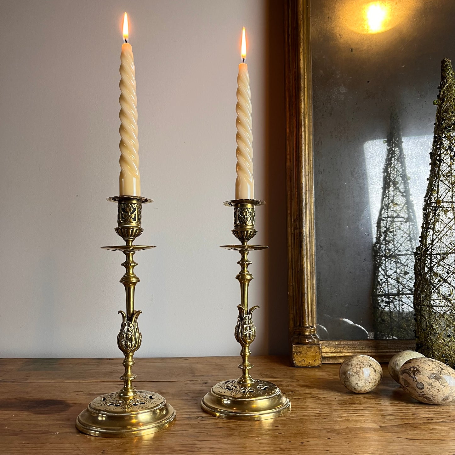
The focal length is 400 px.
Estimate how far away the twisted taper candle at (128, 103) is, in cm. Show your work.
Endpoints: (127, 13), (125, 196)
Physical size ≈ 25.1 cm
Size in pixels = √((127 - 125)² + (196 - 13)²) = 183 px
Depth = focal length × physical size / size in pixels = 400 × 25.1 / 183 = 54.9 cm
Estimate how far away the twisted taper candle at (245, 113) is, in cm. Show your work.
Endpoints: (245, 29), (245, 199)
Physical size ≈ 25.8 cm
Size in pixels = 199 - 29 = 170 px
Depth = focal length × physical size / size in pixels = 400 × 25.8 / 170 = 60.7 cm
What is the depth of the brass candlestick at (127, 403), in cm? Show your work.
Endpoints: (150, 199), (115, 437)
Physical size ≈ 33.1 cm
Size in pixels = √((150 - 115)² + (437 - 199)²) = 241 px
Depth = focal length × physical size / size in pixels = 400 × 33.1 / 241 = 54.9 cm
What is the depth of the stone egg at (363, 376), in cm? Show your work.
Endpoints: (339, 373), (382, 373)
Physical size ≈ 7.2 cm
Size in pixels = 382 - 339 = 43 px
Depth = focal length × physical size / size in pixels = 400 × 7.2 / 43 = 67.0 cm
